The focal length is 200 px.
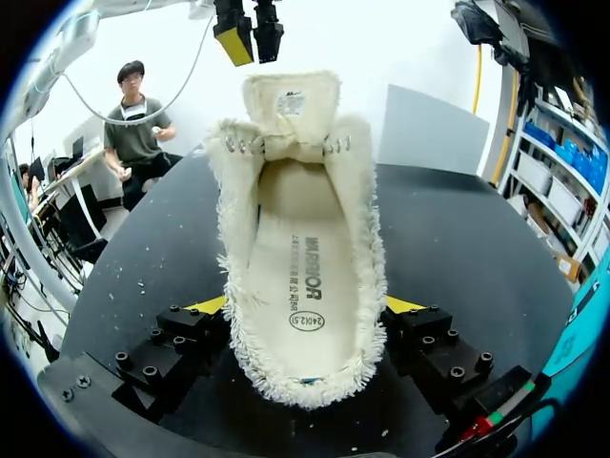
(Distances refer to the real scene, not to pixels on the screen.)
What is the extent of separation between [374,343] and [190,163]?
38.6 centimetres

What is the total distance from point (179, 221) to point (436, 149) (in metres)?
0.425

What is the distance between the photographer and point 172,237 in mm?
167

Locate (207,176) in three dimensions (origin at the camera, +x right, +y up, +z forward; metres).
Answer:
(-0.145, 0.073, 0.268)

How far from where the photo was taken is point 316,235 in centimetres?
13.6

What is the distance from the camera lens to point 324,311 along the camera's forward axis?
95 mm

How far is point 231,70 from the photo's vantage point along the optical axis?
3.444 feet

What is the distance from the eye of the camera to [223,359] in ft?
0.297

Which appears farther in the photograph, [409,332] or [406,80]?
[406,80]

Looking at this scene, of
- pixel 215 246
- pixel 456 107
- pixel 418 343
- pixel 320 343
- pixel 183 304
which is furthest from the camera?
pixel 456 107

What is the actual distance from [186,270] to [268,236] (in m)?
0.076

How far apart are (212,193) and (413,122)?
0.328 metres

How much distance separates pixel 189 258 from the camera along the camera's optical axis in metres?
0.149

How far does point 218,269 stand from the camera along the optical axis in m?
0.142

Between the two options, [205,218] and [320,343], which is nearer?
[320,343]

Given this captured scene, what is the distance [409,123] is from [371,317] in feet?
1.063

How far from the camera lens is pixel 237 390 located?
0.251ft

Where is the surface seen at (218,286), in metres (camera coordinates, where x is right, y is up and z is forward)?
(-0.062, -0.043, 0.130)

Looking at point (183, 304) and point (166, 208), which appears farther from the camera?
point (166, 208)

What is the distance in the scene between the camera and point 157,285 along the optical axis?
0.405 feet

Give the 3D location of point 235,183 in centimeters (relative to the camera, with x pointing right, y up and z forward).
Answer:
(-3.7, 2.3, 10.1)

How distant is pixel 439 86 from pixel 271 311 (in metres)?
1.946

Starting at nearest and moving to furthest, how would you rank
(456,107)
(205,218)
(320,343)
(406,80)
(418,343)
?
(418,343) < (320,343) < (205,218) < (456,107) < (406,80)
